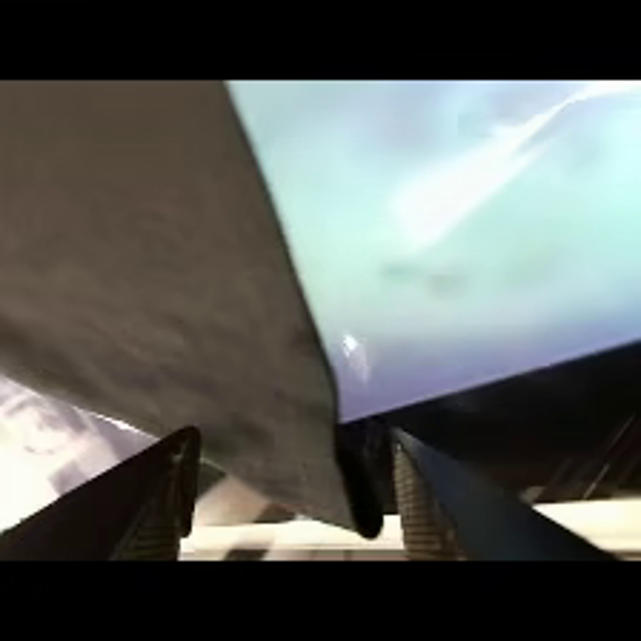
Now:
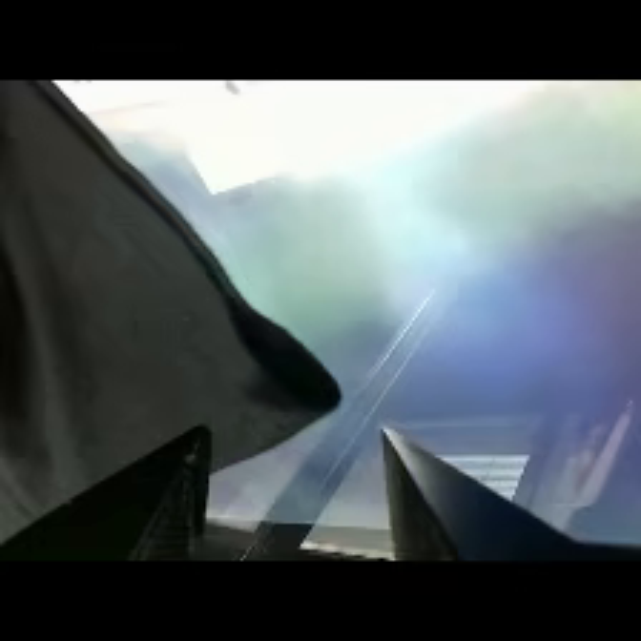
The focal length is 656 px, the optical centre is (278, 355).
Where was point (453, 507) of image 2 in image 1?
on the gripper
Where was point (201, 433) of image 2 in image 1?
on the gripper
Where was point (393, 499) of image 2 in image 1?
on the gripper
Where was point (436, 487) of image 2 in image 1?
on the gripper
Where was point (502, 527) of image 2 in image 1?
on the gripper
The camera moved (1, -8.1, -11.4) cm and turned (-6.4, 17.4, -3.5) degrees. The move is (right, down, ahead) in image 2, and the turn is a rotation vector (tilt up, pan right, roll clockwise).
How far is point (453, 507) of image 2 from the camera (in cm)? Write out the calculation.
Match in image 1: it moves with the camera, so can't triangulate
Depth by eye ~ 13.8 cm
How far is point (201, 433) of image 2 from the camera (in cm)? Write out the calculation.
Match in image 1: it moves with the camera, so can't triangulate
Depth by eye ~ 19.0 cm
